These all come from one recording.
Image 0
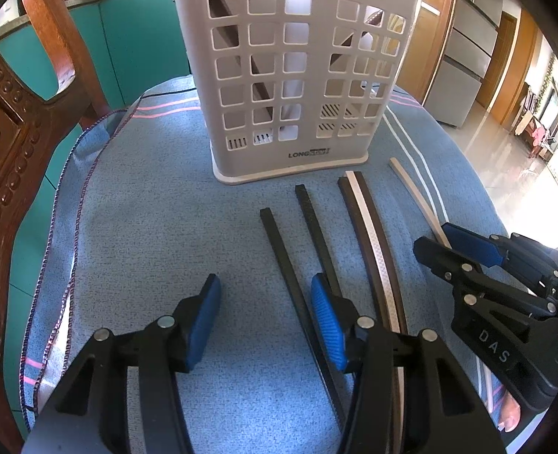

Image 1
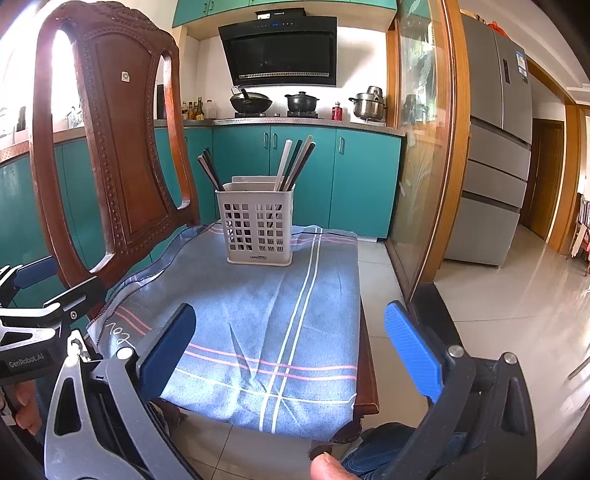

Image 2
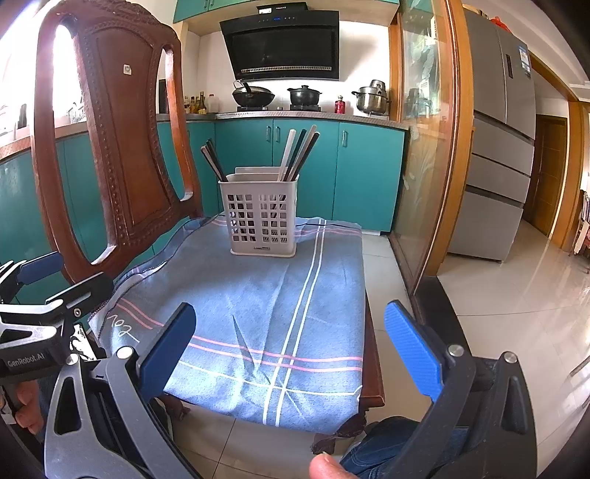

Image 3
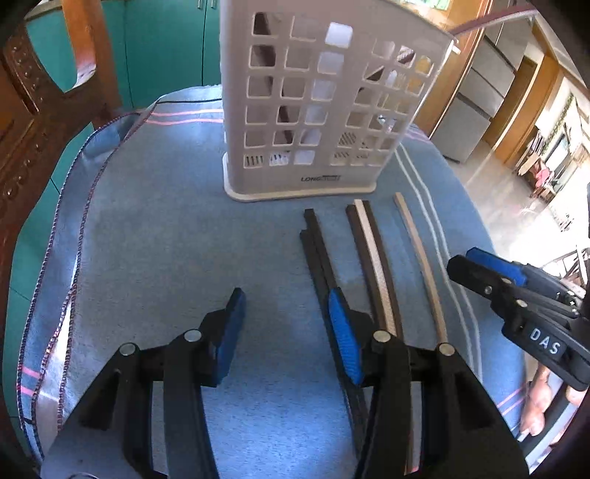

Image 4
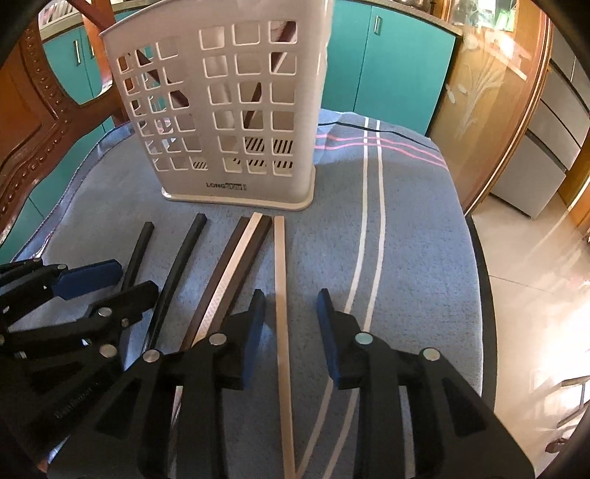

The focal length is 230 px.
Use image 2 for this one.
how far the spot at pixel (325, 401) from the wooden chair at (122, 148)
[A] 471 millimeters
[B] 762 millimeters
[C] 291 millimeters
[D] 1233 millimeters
[A] 471 millimeters
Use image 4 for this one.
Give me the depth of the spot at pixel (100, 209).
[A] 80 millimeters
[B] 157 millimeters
[B] 157 millimeters
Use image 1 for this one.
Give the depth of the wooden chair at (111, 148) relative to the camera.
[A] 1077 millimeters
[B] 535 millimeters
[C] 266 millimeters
[C] 266 millimeters
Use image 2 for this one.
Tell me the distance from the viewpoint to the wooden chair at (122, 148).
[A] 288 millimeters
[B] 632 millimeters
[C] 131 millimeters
[A] 288 millimeters
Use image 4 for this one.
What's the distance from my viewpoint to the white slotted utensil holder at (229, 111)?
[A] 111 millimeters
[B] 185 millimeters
[A] 111 millimeters
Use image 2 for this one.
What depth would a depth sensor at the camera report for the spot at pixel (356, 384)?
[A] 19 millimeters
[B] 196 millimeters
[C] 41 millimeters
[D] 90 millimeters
[B] 196 millimeters
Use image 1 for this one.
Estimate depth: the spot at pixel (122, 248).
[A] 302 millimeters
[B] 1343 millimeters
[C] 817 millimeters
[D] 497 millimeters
[A] 302 millimeters
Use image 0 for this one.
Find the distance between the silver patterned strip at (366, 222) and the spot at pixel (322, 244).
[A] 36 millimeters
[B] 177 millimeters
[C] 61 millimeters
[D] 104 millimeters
[A] 36 millimeters
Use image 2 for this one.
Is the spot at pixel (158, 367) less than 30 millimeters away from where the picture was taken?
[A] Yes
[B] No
[B] No
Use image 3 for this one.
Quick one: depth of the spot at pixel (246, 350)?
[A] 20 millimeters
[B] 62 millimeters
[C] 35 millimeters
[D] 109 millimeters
[D] 109 millimeters
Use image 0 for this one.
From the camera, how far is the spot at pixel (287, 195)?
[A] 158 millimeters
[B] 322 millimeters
[A] 158 millimeters
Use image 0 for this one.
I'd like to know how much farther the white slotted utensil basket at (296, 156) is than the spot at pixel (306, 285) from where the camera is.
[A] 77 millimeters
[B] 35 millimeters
[B] 35 millimeters
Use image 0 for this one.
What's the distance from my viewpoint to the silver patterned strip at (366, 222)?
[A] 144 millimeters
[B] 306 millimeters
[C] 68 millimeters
[A] 144 millimeters
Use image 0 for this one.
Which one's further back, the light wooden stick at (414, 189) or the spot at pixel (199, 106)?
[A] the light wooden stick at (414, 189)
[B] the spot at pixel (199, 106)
[B] the spot at pixel (199, 106)
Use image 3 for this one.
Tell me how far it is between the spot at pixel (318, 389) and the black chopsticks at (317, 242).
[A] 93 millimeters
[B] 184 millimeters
[A] 93 millimeters
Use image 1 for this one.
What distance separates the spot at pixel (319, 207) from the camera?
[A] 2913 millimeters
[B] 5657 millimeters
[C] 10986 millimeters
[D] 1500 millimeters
[D] 1500 millimeters
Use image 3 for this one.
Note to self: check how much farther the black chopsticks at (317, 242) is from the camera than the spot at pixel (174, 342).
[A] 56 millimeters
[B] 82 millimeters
[B] 82 millimeters
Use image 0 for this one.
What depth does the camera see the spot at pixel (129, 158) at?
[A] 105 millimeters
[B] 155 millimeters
[B] 155 millimeters
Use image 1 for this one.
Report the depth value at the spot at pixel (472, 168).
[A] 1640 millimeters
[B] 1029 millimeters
[B] 1029 millimeters
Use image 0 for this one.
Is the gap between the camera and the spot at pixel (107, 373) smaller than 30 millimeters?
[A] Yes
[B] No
[B] No
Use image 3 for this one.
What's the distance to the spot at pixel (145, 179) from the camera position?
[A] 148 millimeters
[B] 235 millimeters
[A] 148 millimeters
